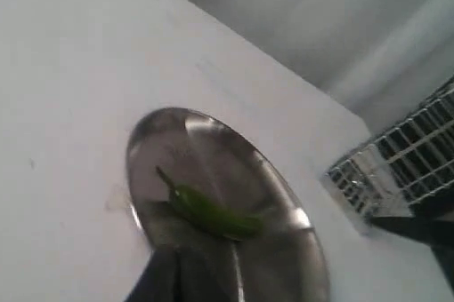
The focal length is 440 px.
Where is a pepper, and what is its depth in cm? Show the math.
Pixel: (214, 218)
Opposite edges: (195, 224), (208, 198)
Size in the image = √((208 − 195)² + (224 − 198)²) = 29 px
Real size ≈ 2.6 cm
Depth = focal length × real size ÷ size in the image = 440 × 2.6 ÷ 29 = 39.4 cm
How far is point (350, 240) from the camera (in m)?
0.57
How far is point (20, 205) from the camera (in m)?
0.27
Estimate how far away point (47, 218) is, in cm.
27.3
